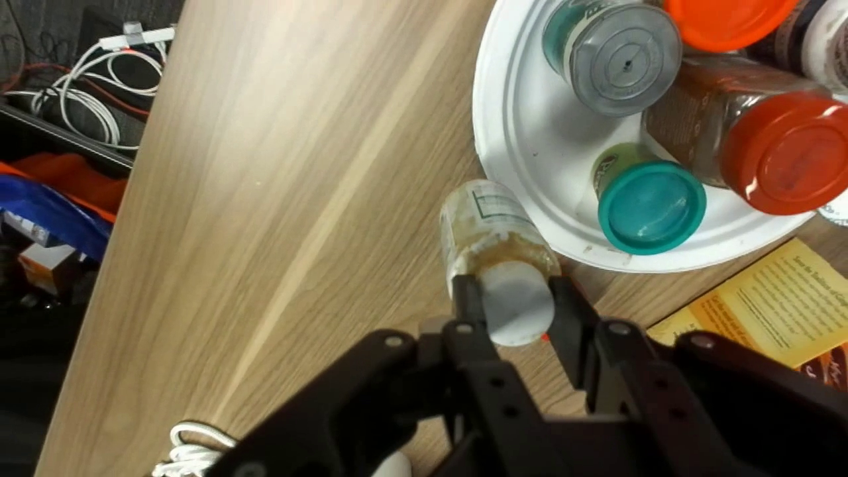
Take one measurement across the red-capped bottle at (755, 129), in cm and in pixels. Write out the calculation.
True size ≈ 5.3 cm
Endpoints: (727, 187), (784, 71)
Size in the image = √((784 - 727)² + (187 - 71)²) = 129 px
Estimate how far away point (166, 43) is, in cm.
130.1
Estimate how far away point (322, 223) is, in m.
0.325
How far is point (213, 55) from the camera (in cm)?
27.6
